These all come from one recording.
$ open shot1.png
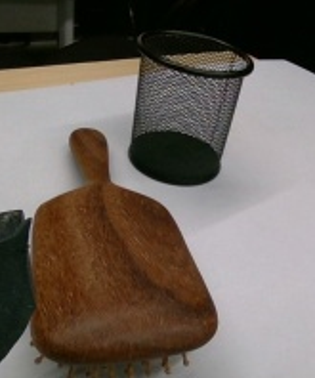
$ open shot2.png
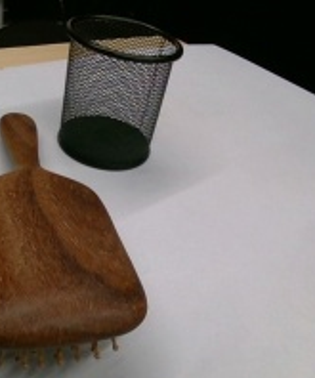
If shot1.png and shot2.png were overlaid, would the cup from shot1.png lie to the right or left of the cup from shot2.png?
right
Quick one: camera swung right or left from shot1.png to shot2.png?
right
